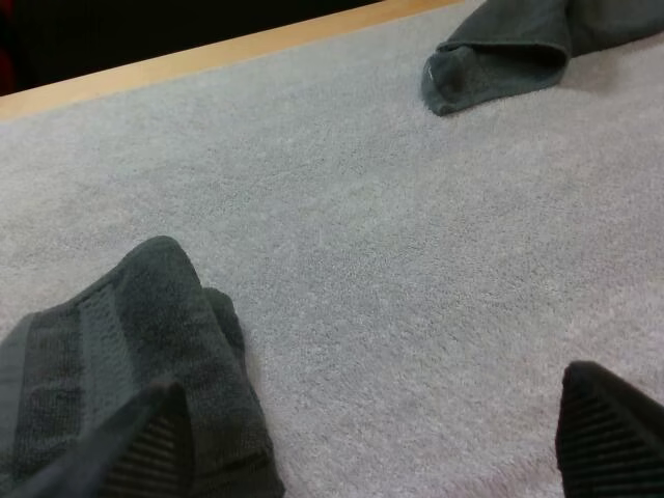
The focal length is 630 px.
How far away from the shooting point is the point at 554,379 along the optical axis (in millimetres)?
368

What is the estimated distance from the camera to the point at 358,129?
557mm

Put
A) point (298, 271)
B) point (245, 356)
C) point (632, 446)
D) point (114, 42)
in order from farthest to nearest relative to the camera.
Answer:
point (114, 42) → point (298, 271) → point (245, 356) → point (632, 446)

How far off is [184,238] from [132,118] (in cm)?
18.5

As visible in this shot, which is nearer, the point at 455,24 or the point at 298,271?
the point at 298,271

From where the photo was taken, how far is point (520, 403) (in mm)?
359

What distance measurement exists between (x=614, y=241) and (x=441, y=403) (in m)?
0.18

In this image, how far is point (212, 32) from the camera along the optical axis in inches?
29.50

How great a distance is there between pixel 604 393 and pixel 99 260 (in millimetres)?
441

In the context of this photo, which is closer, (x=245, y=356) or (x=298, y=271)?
(x=245, y=356)

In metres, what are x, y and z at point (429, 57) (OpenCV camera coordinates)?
(0.083, -0.202, 0.631)

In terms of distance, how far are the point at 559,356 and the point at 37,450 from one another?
0.28 meters

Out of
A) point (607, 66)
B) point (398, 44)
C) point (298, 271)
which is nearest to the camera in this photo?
point (298, 271)

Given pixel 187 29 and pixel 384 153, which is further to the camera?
pixel 187 29

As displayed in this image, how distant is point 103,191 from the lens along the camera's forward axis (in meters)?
0.53

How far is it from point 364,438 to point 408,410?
0.03 meters

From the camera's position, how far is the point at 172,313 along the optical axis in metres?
0.34

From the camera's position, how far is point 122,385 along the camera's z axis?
0.33 m

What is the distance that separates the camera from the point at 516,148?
517 millimetres

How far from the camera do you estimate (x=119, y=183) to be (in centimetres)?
53.2

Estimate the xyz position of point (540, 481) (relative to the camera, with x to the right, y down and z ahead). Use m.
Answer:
(0.100, 0.114, 0.327)

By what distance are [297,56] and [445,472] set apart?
0.47m

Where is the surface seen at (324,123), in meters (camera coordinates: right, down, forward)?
(-0.019, -0.122, 0.567)
